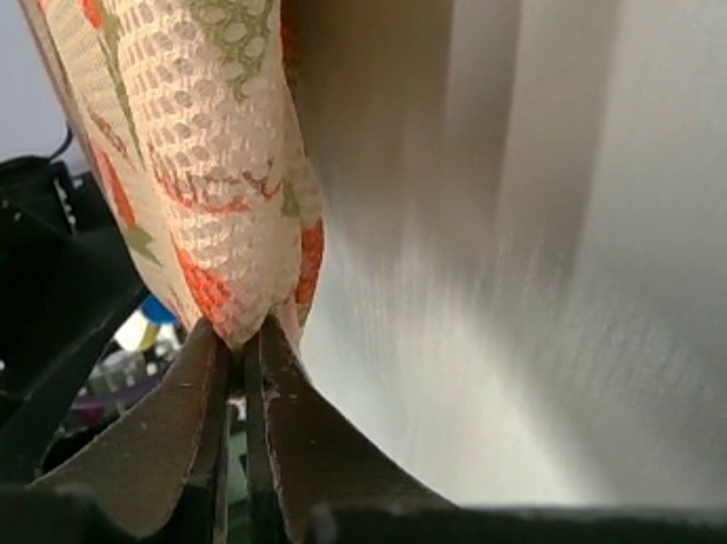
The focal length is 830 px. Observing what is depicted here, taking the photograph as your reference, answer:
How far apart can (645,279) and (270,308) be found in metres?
0.062

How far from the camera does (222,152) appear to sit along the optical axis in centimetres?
11.1

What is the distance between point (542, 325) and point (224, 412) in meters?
0.044

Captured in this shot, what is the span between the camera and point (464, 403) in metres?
0.161

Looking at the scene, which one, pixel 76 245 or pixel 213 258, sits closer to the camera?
pixel 213 258

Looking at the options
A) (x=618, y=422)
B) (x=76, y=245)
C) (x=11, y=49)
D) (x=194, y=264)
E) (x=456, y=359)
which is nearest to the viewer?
(x=618, y=422)

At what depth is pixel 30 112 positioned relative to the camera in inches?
30.49

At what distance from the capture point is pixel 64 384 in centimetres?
25.2

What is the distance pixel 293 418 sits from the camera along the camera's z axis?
0.096 metres

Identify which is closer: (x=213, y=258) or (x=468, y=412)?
(x=213, y=258)

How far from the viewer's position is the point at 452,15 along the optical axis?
0.101 metres

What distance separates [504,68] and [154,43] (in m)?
0.045

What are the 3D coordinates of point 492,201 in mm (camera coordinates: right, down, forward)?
(17, -9, 112)

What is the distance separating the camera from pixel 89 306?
9.87 inches

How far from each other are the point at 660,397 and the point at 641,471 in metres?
0.016

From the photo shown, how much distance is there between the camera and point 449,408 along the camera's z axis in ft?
0.564

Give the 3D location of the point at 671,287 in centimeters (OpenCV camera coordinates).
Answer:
(3.0, 0.1, 8.4)

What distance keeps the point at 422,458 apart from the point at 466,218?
105 mm

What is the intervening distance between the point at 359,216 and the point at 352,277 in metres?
0.029

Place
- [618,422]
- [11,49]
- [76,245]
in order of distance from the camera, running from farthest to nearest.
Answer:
[11,49] → [76,245] → [618,422]

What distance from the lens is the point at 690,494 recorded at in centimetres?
9.7

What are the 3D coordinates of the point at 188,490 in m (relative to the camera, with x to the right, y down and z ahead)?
(-0.015, 0.019, 0.073)

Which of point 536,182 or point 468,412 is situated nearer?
point 536,182
